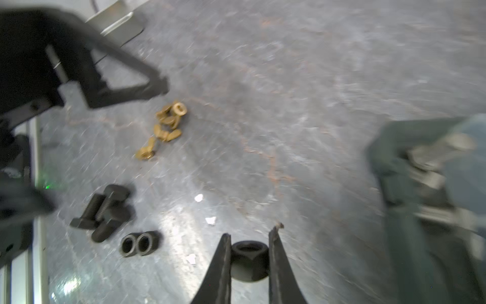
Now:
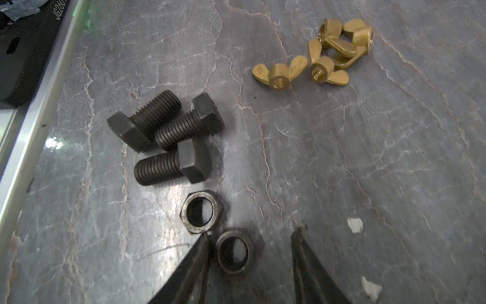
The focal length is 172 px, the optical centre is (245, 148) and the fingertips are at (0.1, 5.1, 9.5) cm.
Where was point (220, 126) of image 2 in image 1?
[128, 192]
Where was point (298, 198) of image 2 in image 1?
[172, 202]
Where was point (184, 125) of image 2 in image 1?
[106, 204]
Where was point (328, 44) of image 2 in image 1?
[162, 122]
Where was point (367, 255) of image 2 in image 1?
[206, 208]
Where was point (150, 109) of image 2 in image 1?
[89, 206]
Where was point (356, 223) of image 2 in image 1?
[198, 197]
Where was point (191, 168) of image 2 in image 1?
[111, 221]
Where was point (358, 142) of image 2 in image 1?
[192, 159]
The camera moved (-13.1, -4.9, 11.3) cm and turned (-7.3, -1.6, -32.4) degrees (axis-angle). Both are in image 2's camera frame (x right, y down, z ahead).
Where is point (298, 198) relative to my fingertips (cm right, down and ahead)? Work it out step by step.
Same point in image 1: (172, 202)
Lens distortion: small
Without the rotation = (172, 202) rotated by (7.3, 1.6, 32.4) degrees = (167, 135)
Disparity in x = 167 - 298 = -131 px
Pixels from centre = 167 - 245 = -78 px
Depth = (focal length · move right - pixels from centre · move ahead) / disparity = (172 · (-13.1) - (-78) · 11.3) / (-131) = (-2253.2 - (-881.4)) / (-131) = -1371.8 / (-131) = 10.5 cm
Right of the camera ≈ 3.2 cm
Down from the camera ≈ 2.9 cm
From the fingertips = (right, down, depth) - fingertips = (3.2, 2.9, 10.5) - (0.1, 5.1, 9.5) = (3.1, -2.2, 1.0) cm
Would closing now pinch that exact spot? no
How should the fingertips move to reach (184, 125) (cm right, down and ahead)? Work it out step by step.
Same point in image 1: (106, 204)
Lens distortion: small
Without the rotation = (106, 204) rotated by (7.3, 1.6, 32.4) degrees = (112, 102)
Disparity in x = 112 - 184 = -72 px
Pixels from centre = 112 - 245 = -133 px
Depth = (focal length · move right - pixels from centre · move ahead) / disparity = (172 · (-13.1) - (-133) · 11.3) / (-72) = (-2253.2 - (-1502.9)) / (-72) = -750.3 / (-72) = 10.4 cm
Right of the camera = (x - centre x) · depth / focal length = (184 - 245) · 10.4 / 172 = -3.7 cm
Down from the camera = (y - centre y) · depth / focal length = (125 - 148) · 10.4 / 172 = -1.4 cm
From the fingertips = (right, down, depth) - fingertips = (-3.7, -1.4, 10.4) - (0.1, 5.1, 9.5) = (-3.8, -6.5, 0.9) cm
Would closing now pinch that exact spot? no
